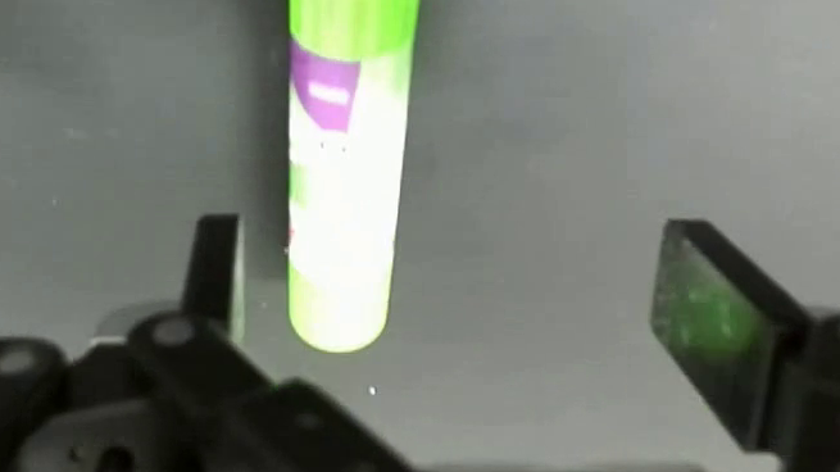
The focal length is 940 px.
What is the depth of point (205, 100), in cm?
21.7
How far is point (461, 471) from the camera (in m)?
0.33
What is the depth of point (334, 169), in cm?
19.2
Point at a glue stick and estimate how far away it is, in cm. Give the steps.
Location: (345, 162)
Endpoints: (289, 139), (405, 139)
Size in pixels = 405 - 289 = 116 px
Actual size ~ 2.4 cm
Distance from the camera = focal length * actual size / size in pixels = 940 * 2.4 / 116 = 19.4 cm
